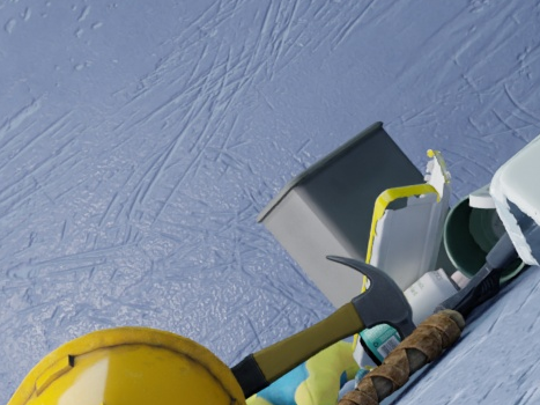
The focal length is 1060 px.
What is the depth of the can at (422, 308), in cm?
97.3
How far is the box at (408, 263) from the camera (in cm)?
100.4
